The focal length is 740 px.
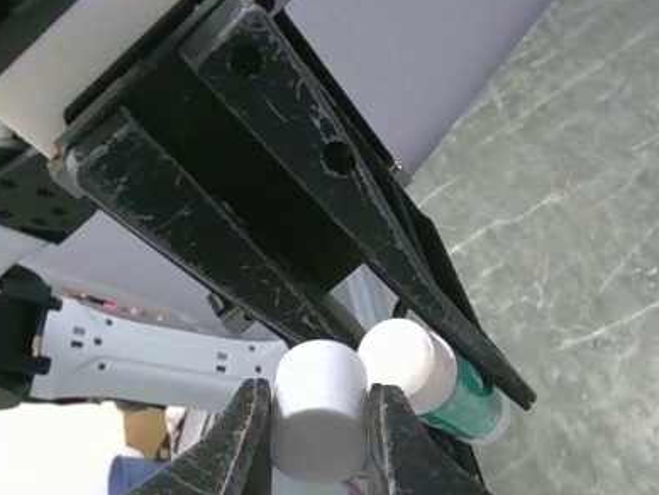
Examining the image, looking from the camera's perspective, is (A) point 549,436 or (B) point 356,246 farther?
(A) point 549,436

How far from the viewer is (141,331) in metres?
0.55

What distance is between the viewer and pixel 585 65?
2.108 feet

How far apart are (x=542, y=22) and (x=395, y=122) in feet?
0.59

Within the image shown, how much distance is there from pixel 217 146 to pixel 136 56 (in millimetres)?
30

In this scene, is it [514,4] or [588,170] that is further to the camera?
[514,4]

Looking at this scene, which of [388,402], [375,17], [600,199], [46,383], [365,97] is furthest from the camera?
[365,97]

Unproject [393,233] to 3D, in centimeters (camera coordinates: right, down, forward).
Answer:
(1.7, -0.3, 18.9)

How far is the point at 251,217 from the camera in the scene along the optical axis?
0.642 ft

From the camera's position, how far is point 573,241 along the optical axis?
589 millimetres

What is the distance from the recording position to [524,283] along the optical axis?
62.0cm

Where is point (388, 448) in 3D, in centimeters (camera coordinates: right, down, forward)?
(0.8, 2.8, 10.1)

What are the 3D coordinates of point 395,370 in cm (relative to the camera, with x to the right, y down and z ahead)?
(1.5, 2.8, 16.8)

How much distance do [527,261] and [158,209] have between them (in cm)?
49.0

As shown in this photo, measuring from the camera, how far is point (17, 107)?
0.609 feet

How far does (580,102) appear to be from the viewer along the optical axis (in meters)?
0.63

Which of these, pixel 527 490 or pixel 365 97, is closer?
pixel 527 490

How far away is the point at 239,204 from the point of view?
195 millimetres

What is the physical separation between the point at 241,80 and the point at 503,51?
63.4 cm

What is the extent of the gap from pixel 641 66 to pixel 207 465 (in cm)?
58.4

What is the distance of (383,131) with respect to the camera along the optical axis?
80.5 centimetres

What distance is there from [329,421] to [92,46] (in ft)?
0.39

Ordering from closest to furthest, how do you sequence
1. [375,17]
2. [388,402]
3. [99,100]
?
[388,402], [99,100], [375,17]
